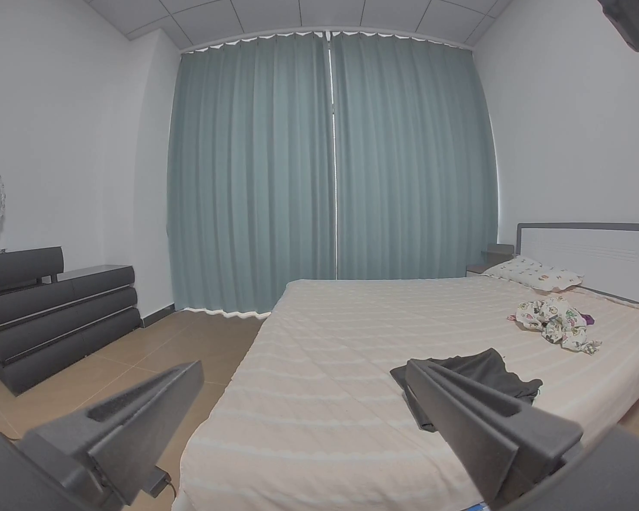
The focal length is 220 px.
A string stretched from pixel 155,165 to pixel 392,157 would measure 7.2 ft.
The range offset of pixel 456,95 beyond pixel 361,300 is 2.1 ft.
Of pixel 444,344 and pixel 392,157, the shallower in depth is pixel 444,344.
In this image, the depth of pixel 208,164 is roughly 6.2 ft.
Straight-line distance, pixel 361,300 to pixel 456,95: 7.6 ft.
From the look of it, pixel 155,165 is 5.5 ft from the camera.
